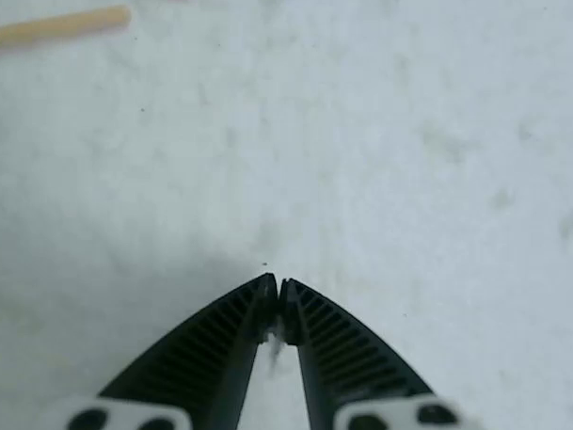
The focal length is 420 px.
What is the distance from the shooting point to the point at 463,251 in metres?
0.178

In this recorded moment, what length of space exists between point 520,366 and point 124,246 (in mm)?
169

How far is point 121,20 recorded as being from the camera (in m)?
0.155

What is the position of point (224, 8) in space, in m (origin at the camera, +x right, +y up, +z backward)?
(-0.024, 0.078, -0.163)

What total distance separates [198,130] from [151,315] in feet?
0.225

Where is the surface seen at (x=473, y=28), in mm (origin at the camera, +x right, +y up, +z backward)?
(83, 82, -187)

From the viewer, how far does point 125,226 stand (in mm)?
150

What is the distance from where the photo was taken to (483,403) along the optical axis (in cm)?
17.5

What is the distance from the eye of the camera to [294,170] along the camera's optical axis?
0.164 meters

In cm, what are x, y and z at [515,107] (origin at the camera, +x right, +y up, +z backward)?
(10.1, 4.7, -18.5)

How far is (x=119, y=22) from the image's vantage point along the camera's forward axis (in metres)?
0.155

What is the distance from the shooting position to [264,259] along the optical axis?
0.525 feet

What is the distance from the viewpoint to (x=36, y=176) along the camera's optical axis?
0.146 meters

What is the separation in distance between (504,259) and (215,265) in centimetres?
12.3

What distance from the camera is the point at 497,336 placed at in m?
0.178

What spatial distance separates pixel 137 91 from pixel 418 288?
0.429 feet

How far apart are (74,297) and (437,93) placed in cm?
16.0

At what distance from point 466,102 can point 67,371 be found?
184 mm
